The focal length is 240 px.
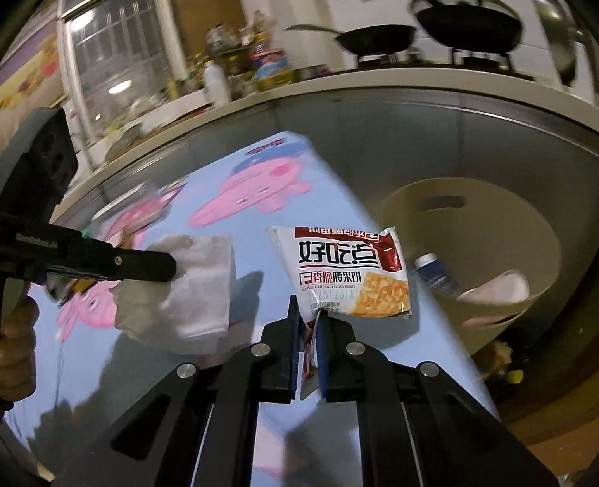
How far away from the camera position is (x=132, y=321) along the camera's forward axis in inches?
4.83

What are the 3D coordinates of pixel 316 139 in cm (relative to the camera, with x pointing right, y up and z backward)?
(5.9, 35.9, -76.9)

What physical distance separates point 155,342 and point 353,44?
889 millimetres

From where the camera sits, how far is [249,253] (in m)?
0.21

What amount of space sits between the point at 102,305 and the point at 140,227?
162mm

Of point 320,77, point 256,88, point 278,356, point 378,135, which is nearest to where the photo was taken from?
point 278,356

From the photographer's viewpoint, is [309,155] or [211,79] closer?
[309,155]

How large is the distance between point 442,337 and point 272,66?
1.23 metres

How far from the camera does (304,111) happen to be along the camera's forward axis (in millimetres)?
738

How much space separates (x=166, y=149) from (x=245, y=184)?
62.8 cm

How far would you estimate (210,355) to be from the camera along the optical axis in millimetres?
140

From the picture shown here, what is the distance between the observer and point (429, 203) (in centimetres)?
28.6

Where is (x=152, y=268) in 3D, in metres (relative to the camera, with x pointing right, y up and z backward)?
(-0.091, -0.015, -0.127)

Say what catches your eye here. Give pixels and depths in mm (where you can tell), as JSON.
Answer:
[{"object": "beige trash bin", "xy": [535, 240]}, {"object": "stove", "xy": [479, 63]}, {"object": "steel counter", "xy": [419, 108], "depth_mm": 403}, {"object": "small bottle", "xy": [432, 272]}, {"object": "tissue", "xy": [198, 290], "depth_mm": 140}]

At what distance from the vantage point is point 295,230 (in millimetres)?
122

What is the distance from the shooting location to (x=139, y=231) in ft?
1.08

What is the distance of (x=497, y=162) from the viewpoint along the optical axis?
0.31 metres

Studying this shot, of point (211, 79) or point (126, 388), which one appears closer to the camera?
point (126, 388)
